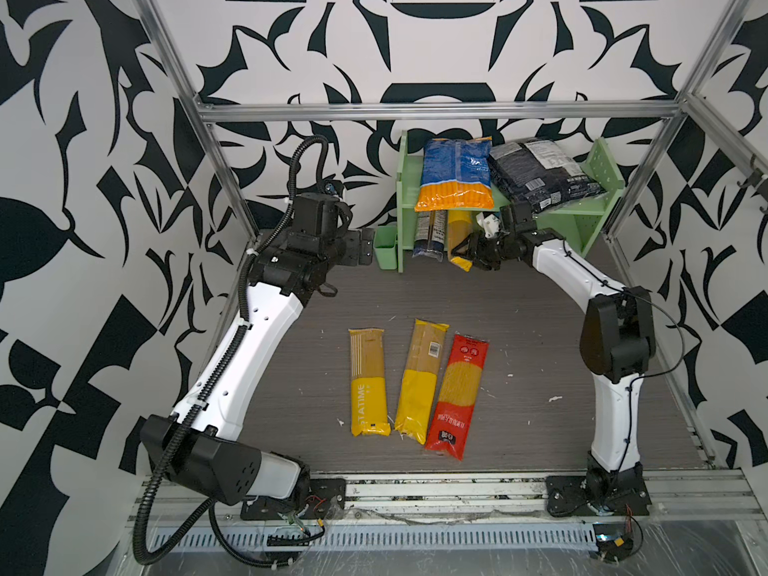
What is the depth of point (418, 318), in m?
1.020
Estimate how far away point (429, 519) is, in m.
0.730
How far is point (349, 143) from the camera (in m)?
1.038
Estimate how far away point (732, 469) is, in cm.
80.6
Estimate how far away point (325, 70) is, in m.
0.890
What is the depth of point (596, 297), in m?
0.580
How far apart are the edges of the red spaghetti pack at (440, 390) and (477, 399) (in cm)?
8.8
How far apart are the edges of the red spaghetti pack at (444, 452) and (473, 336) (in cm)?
28.2
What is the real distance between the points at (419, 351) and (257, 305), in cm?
53.7
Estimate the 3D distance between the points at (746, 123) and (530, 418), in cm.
76.2
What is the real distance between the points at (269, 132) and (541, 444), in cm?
101.7
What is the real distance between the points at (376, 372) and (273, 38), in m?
0.792
